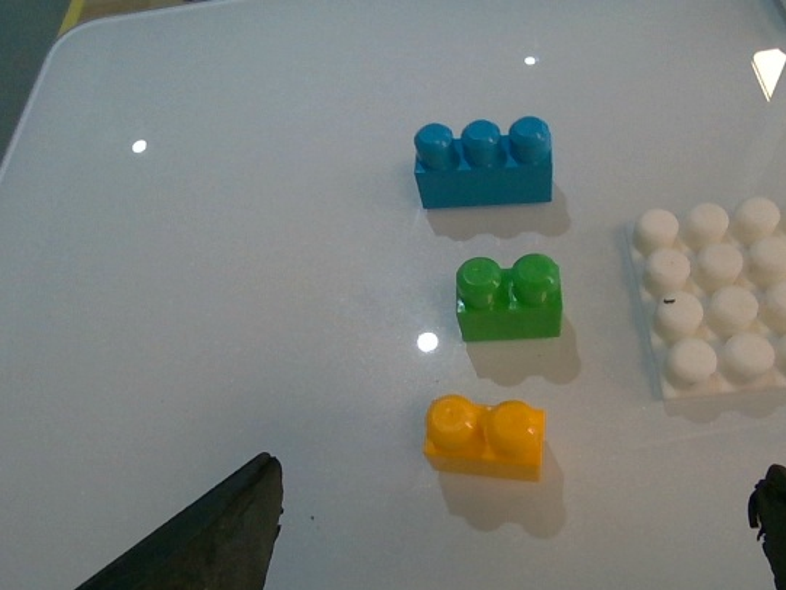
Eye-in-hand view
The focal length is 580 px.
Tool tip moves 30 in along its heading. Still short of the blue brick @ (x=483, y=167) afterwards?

No.

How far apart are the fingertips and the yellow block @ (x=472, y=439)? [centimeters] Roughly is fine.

20 cm in a straight line.

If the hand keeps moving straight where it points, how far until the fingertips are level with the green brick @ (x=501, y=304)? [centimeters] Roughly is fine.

Roughly 23 cm.

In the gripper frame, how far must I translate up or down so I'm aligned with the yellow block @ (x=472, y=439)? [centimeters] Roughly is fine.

Move the gripper 12 cm down.

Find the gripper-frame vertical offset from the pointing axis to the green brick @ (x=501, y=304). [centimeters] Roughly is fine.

The gripper should go 7 cm down.

